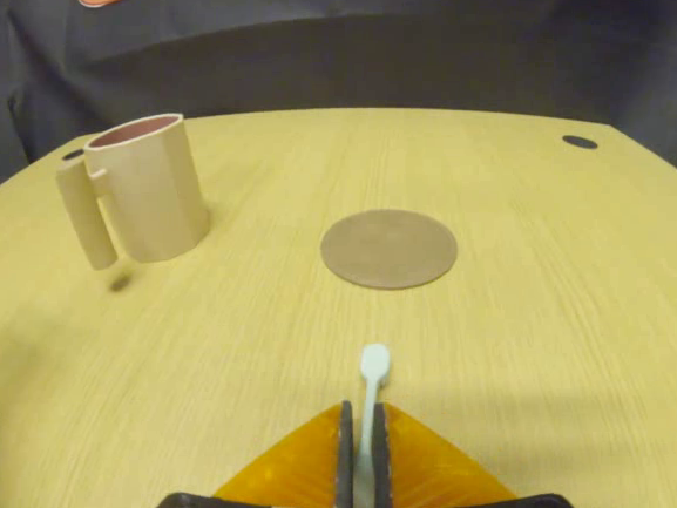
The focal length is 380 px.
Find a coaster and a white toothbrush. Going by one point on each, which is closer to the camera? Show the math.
Coaster: pixel (388, 249), depth ~ 27.4 cm
White toothbrush: pixel (372, 381), depth ~ 17.3 cm
Compare the depths: 17.3 < 27.4
Answer: white toothbrush
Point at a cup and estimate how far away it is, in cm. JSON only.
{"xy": [141, 188], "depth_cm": 23.3}
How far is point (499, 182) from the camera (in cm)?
36.8
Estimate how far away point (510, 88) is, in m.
0.55
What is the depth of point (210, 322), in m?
0.22
